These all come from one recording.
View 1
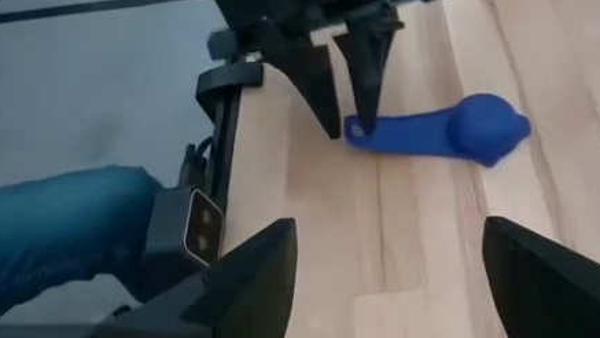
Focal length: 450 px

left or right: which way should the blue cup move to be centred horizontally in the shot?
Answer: left
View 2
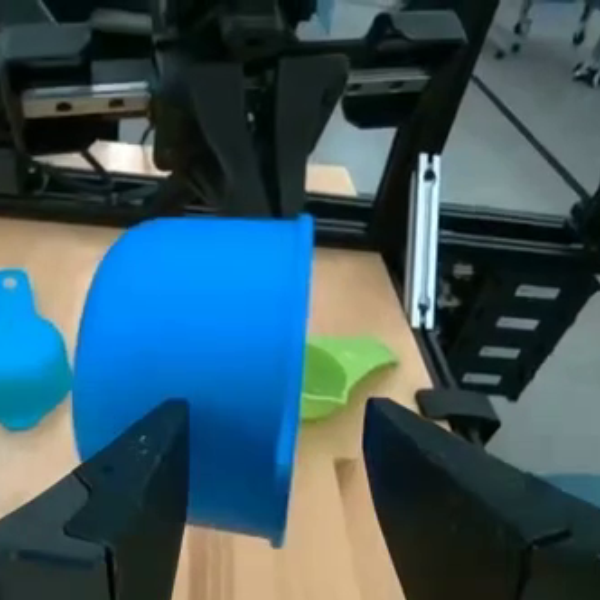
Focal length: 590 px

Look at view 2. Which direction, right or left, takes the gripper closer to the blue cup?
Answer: left
